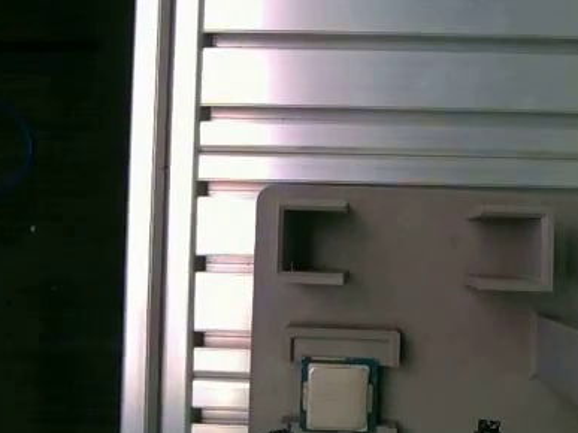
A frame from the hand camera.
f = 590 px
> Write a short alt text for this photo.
A computer chip sits in a grey fixture on a grooved metal surface.
> Can you estimate how far the spot at column 454, row 356 is from pixel column 79, row 139, in centimeters?
110.4
> From the camera, how far is the cpu at column 338, row 394, in centimeters?
28.7
> Judging from the image, how far is the cpu at column 338, row 394 from pixel column 126, row 384, in centimeters?
11.5
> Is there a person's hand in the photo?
No, there is no hand in view.
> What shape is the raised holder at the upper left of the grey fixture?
Like a squared letter C
